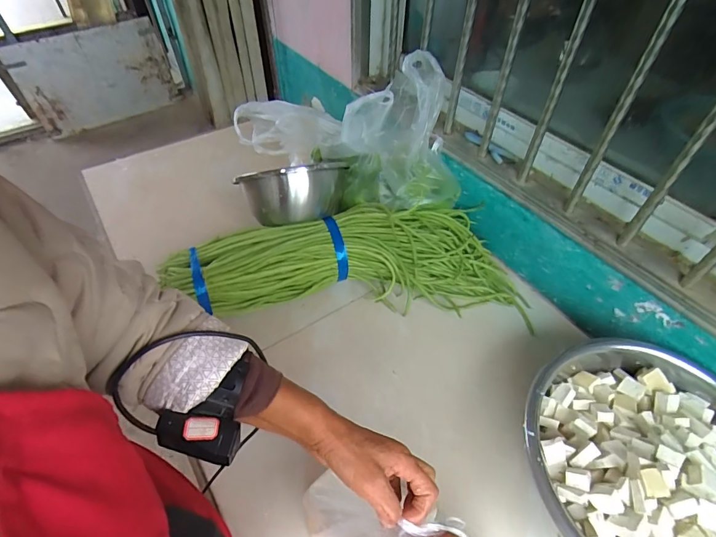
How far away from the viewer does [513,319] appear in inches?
32.00

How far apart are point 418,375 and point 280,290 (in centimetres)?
31.1

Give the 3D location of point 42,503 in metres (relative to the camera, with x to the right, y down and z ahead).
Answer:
(-0.125, 0.093, 0.157)

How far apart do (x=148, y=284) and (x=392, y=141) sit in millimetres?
526

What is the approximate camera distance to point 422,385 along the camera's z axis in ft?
2.420

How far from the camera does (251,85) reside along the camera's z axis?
174.2 cm

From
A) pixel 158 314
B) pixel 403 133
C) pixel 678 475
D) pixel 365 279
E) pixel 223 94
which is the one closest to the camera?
pixel 158 314

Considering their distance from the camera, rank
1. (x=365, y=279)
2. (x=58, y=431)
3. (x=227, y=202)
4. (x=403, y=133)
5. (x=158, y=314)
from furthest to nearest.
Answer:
(x=227, y=202)
(x=365, y=279)
(x=403, y=133)
(x=158, y=314)
(x=58, y=431)

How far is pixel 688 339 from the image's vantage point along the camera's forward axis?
63.1cm

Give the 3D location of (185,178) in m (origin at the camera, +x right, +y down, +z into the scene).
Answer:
(-0.483, -0.252, 1.111)

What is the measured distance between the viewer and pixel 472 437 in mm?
688

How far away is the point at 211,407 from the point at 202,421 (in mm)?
17

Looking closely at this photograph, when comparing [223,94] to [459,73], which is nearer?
[459,73]

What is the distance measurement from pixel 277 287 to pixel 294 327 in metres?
0.093

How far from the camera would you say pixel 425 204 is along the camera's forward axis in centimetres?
85.8

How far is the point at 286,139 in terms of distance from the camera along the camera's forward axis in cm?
101.9

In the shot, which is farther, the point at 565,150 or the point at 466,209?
the point at 466,209

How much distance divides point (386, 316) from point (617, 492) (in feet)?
1.516

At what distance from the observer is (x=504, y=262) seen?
0.905m

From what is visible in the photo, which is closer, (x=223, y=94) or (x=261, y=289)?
(x=261, y=289)

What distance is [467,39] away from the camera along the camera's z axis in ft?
2.335

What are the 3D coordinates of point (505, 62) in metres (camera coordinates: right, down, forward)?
(0.252, -0.351, 0.677)

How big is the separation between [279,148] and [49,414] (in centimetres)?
95.7
